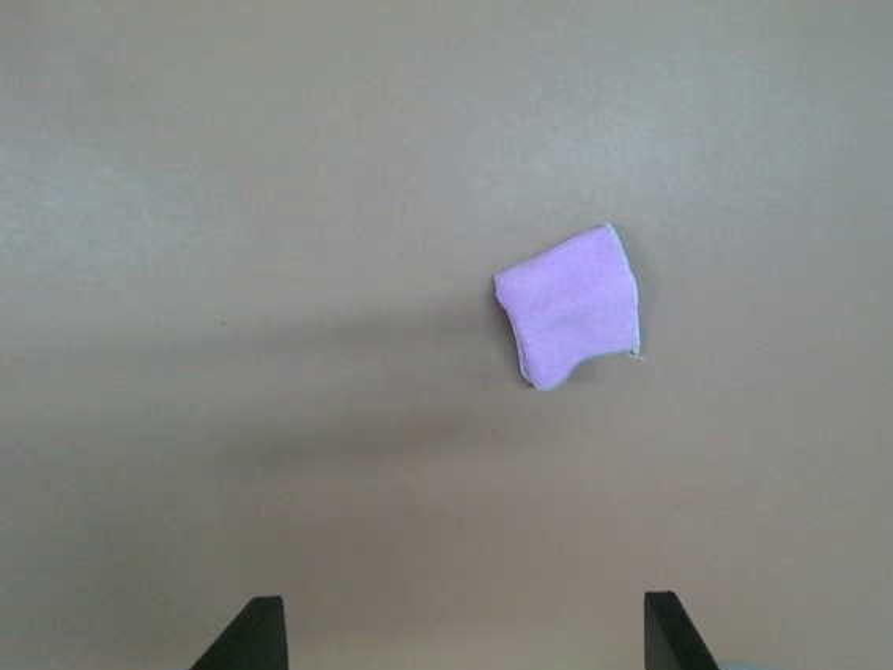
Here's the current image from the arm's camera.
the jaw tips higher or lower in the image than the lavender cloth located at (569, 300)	lower
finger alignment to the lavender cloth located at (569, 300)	0.069 m to the right and 0.086 m up
